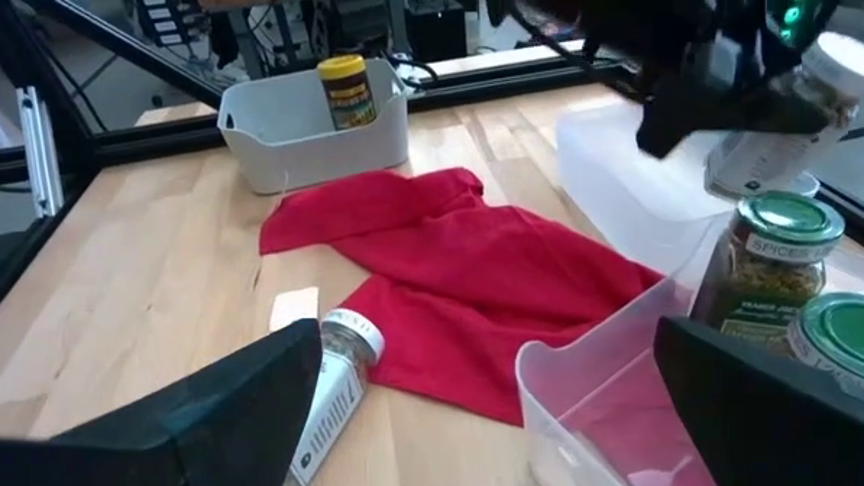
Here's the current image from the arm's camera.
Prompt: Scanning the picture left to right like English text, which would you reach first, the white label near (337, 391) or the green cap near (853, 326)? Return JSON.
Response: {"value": "the white label"}

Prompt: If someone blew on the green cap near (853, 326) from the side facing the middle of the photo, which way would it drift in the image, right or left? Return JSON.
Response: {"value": "right"}

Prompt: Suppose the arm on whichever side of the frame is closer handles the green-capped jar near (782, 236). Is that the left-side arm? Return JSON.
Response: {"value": "no"}

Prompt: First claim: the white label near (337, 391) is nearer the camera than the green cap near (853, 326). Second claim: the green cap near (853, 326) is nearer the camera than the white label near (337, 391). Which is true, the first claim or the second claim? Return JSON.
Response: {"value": "the second claim"}

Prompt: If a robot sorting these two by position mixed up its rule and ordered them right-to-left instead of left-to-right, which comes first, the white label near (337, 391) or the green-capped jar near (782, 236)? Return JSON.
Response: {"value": "the green-capped jar"}

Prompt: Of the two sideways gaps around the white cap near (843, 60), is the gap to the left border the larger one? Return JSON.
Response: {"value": "yes"}

